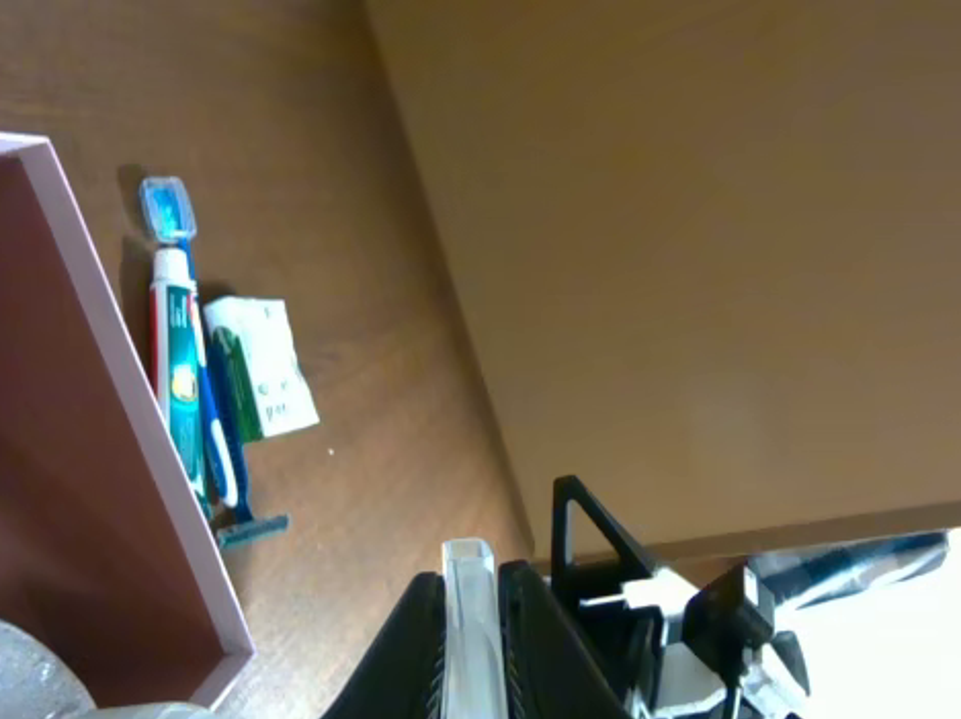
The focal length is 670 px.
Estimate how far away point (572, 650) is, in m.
0.069
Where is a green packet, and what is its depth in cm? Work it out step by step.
Position in the image: (251, 339)
Opposite edges: (234, 298), (275, 435)
Span in the image = sqrt((275 - 234)^2 + (435 - 298)^2) = 143 px
Physical span ≈ 8.5 cm
Depth = focal length * physical span / span in the image = 670 * 8.5 / 143 = 39.8 cm
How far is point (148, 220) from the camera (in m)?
0.371
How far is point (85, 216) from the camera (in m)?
0.337
